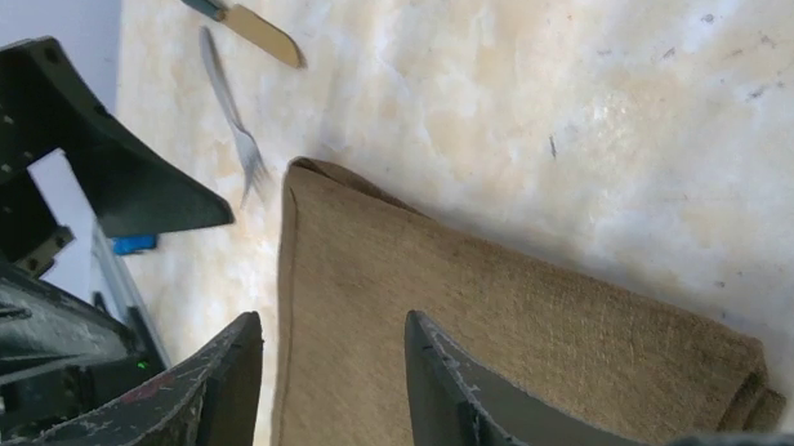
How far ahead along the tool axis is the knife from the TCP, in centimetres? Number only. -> 27.9
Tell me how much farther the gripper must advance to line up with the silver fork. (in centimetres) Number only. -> 20.9
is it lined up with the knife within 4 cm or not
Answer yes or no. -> No
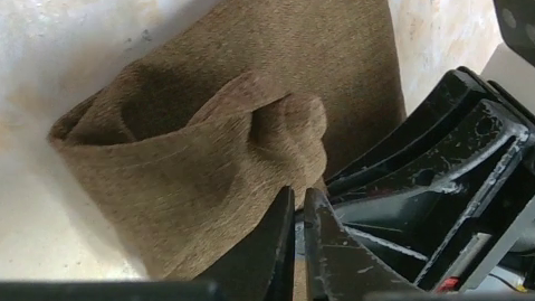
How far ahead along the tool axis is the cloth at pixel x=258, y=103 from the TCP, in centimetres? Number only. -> 2.3
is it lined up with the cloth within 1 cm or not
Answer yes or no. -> No
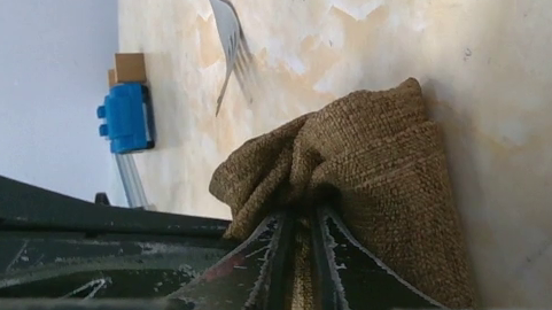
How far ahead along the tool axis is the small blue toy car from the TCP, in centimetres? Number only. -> 19.6
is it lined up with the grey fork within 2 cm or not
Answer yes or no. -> No
